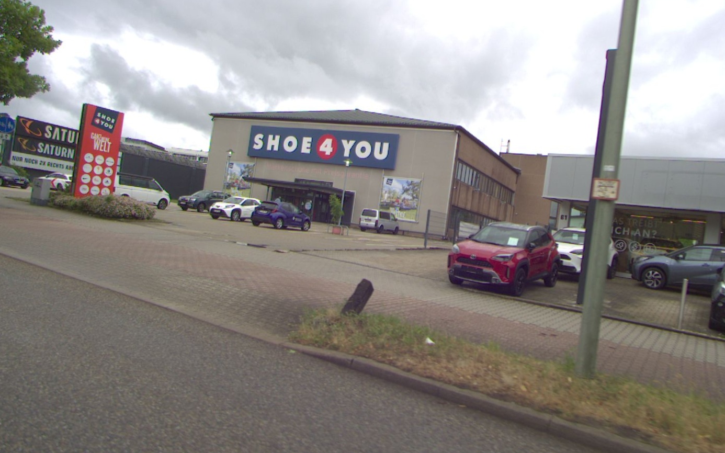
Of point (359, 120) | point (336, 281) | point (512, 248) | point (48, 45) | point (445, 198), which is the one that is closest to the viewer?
point (336, 281)

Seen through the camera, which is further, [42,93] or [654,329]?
[42,93]

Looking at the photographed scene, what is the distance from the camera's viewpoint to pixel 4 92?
1920 centimetres

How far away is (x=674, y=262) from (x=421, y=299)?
972cm

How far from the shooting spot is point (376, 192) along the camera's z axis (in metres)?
50.1

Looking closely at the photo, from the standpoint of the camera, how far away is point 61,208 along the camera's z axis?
22.5 metres

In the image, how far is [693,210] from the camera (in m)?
15.1

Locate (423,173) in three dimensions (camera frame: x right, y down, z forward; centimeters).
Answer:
(575, -475, 4782)

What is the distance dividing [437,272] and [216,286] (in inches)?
281

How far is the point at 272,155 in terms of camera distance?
56057 mm

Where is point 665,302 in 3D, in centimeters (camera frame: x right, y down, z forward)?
(781, 189, 1274)

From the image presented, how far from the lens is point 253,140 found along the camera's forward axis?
57.4 meters

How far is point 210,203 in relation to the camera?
3991cm

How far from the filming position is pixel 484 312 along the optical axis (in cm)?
925

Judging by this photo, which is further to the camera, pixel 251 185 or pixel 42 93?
pixel 251 185

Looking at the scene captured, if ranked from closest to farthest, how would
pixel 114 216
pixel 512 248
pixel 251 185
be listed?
pixel 512 248 → pixel 114 216 → pixel 251 185

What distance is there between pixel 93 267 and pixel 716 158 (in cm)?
1654

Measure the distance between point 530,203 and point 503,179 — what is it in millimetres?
8052

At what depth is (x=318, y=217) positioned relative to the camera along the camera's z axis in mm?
50909

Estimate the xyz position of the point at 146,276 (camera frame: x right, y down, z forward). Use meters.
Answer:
(-3.61, 0.81, 9.02)

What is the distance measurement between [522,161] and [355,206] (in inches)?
1150

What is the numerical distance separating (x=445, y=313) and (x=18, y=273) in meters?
6.61

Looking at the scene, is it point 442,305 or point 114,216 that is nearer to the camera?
point 442,305
